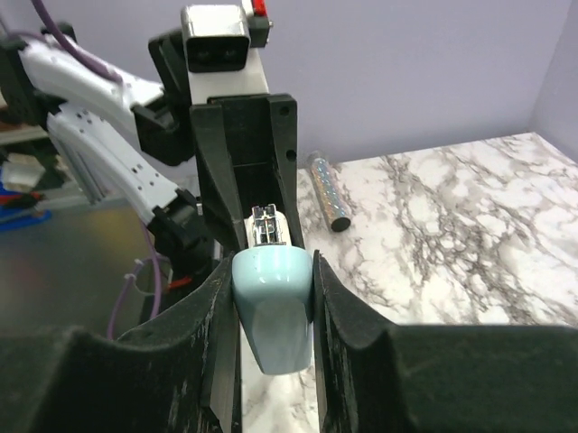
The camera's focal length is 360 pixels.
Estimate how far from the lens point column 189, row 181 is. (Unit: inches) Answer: approximately 32.5 in
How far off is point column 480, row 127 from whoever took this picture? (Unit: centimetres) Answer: approximately 84.6 cm
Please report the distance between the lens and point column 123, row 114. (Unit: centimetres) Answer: approximately 38.5 cm
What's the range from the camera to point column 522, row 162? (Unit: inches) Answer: approximately 29.4 in
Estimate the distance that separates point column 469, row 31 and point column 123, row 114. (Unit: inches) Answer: approximately 26.5 in
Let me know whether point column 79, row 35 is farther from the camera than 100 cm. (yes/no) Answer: no
